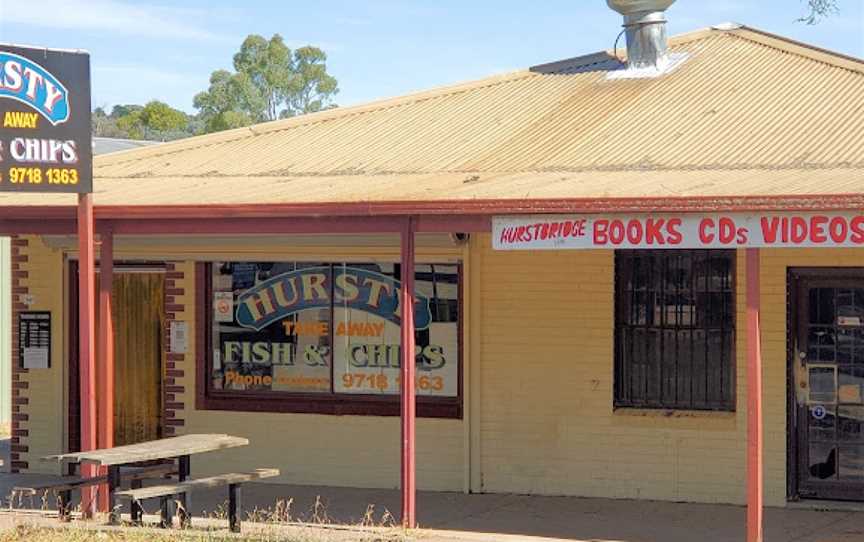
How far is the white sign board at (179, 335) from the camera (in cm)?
1550.8
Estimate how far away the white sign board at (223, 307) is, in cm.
1549.2
